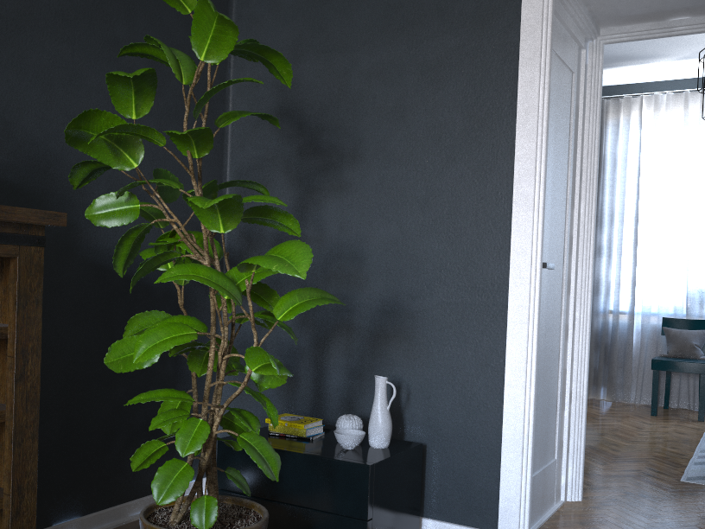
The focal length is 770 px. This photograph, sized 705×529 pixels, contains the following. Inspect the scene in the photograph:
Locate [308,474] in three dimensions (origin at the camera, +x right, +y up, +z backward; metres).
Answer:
(-0.16, -0.74, -2.68)

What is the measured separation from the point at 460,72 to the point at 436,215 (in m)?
0.56

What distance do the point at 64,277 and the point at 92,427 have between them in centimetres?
59

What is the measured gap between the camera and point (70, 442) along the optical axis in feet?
9.06

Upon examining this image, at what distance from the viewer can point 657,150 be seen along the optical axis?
6976 millimetres

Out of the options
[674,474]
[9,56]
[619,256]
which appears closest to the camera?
[9,56]

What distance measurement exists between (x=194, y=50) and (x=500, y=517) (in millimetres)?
1958

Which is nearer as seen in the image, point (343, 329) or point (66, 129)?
point (66, 129)

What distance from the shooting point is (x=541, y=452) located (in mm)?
3299

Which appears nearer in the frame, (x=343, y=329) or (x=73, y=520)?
(x=73, y=520)

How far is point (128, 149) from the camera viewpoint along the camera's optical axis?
223 centimetres

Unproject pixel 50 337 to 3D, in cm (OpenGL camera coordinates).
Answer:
(-108, -26, -268)

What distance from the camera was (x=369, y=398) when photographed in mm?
3162

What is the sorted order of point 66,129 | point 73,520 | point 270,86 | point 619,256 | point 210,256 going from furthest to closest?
point 619,256 → point 270,86 → point 73,520 → point 210,256 → point 66,129

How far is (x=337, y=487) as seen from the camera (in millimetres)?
2618

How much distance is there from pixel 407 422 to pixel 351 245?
764 millimetres

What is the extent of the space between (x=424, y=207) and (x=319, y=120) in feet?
2.08

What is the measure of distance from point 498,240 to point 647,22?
1432 millimetres

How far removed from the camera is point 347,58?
3.27m

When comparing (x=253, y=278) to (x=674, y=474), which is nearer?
(x=253, y=278)

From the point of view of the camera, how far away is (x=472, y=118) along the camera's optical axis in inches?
118

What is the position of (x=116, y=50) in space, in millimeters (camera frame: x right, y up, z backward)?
(-906, 819, -2941)

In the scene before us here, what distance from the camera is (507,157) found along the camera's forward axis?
2928 millimetres
